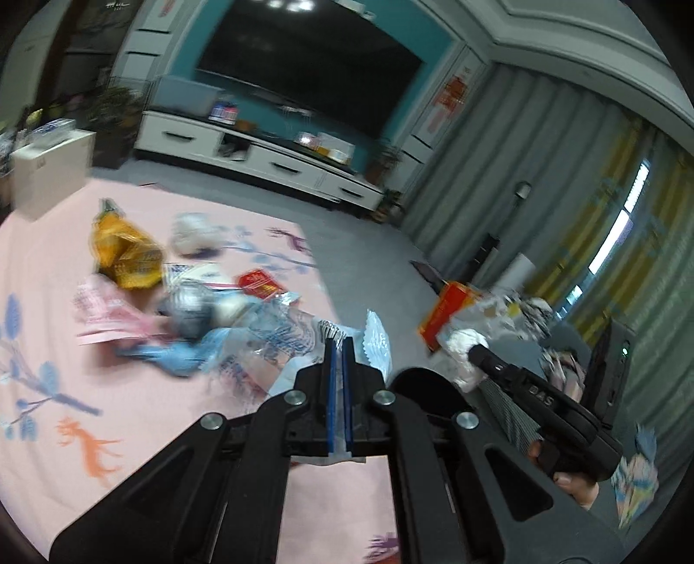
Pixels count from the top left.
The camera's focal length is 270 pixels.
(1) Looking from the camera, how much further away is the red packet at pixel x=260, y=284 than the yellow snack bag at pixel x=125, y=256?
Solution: 163 millimetres
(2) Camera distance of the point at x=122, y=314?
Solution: 212 millimetres
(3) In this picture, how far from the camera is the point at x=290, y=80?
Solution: 1567 millimetres
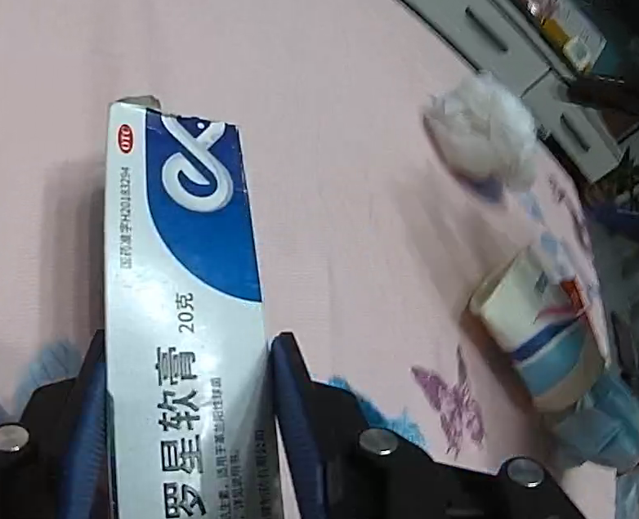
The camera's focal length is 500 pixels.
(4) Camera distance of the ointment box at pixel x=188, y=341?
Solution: 108 millimetres
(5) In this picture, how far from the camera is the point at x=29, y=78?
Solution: 151 millimetres
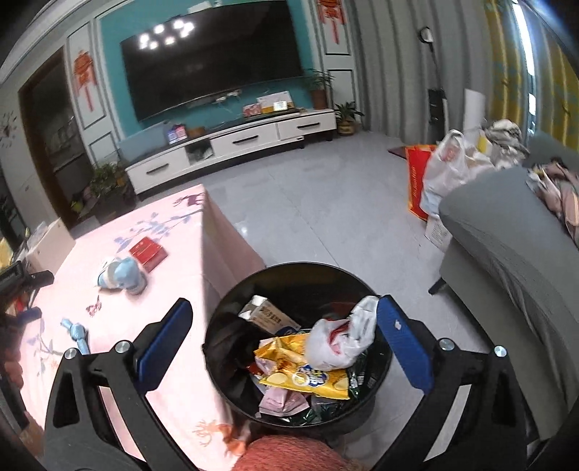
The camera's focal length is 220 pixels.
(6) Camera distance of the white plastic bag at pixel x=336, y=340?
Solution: 225 millimetres
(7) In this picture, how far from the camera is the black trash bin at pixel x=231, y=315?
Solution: 292 millimetres
